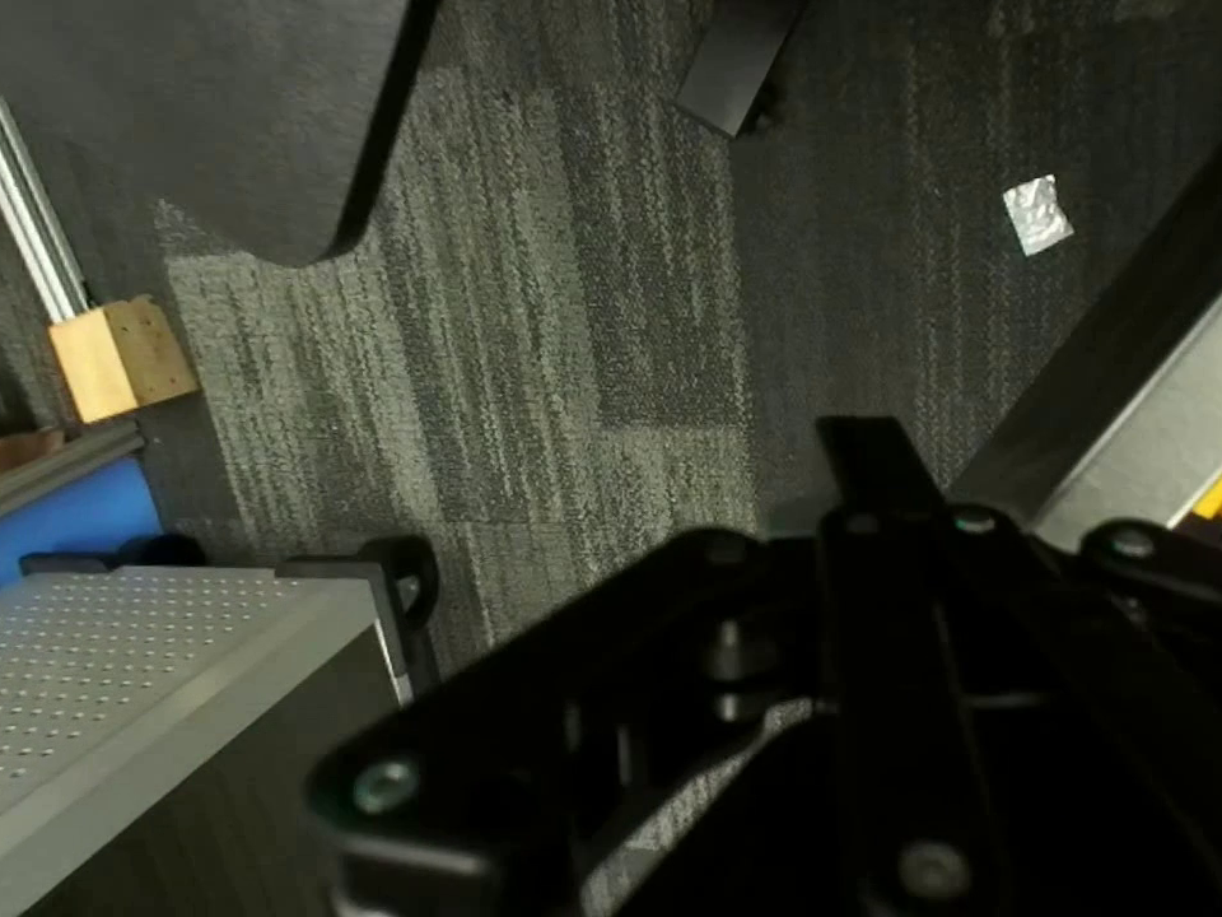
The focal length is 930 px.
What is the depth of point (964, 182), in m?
0.859
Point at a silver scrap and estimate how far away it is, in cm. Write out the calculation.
Location: (1038, 215)
Edges: (1025, 182), (1051, 246)
Size in the image = sqrt((1051 - 1025)**2 + (246 - 182)**2) = 69 px
Real size ~ 6.3 cm
Distance from the camera = focal length * real size / size in the image = 930 * 6.3 / 69 = 84.9 cm
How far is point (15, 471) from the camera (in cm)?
112.0
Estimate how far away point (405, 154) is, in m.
0.994
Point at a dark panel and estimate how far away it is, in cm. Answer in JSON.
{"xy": [204, 116], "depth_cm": 24.9}
